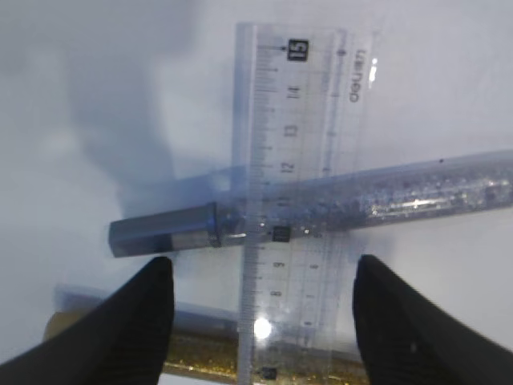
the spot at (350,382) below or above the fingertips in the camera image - Below
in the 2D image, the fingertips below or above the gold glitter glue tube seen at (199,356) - Above
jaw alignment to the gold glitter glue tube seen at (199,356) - Left 2.1 cm and down 2.9 cm
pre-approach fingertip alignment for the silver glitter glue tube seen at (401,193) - Right 3.9 cm and up 2.9 cm
